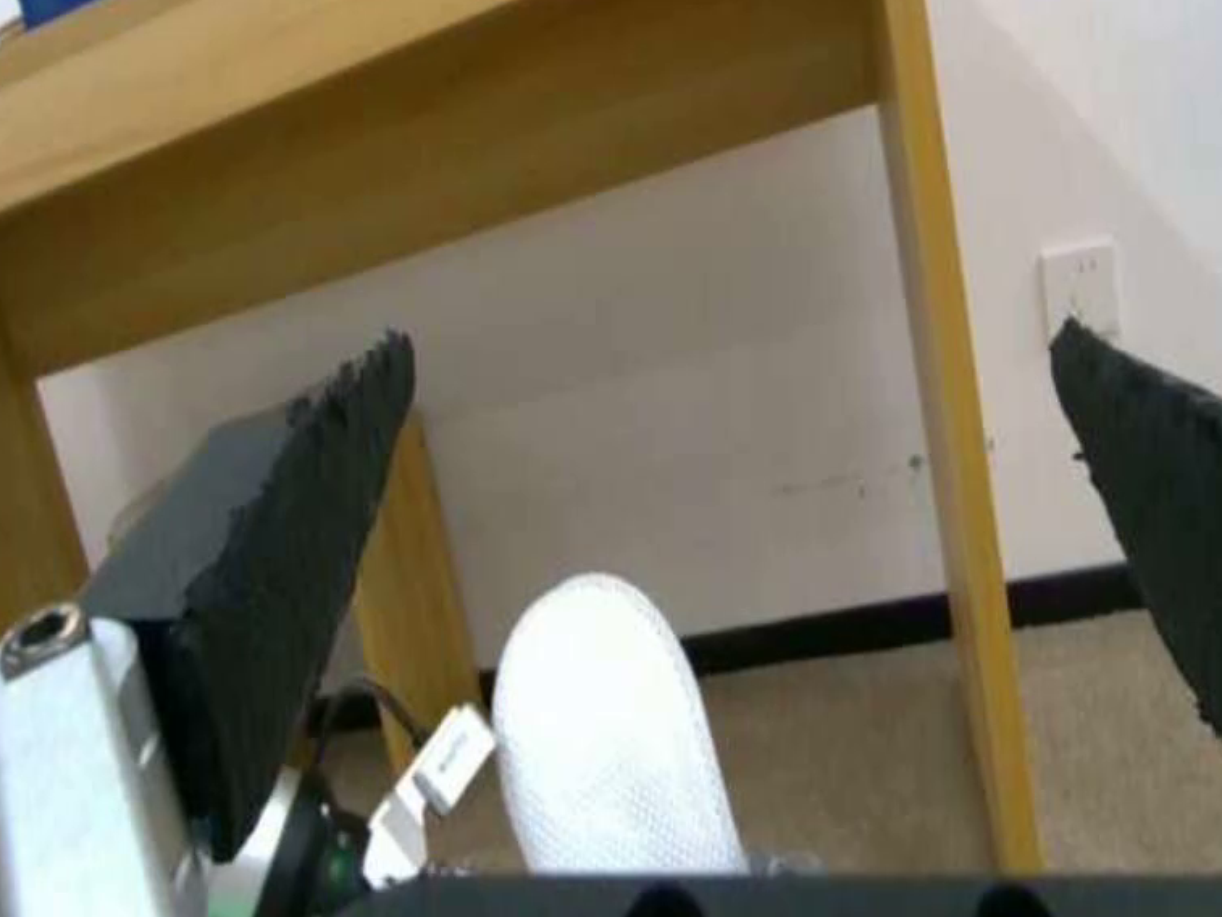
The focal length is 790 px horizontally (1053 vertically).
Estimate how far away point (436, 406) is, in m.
1.238
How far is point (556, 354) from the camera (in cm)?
118.3
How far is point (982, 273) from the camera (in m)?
1.030
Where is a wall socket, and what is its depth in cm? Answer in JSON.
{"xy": [1082, 288], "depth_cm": 101.2}
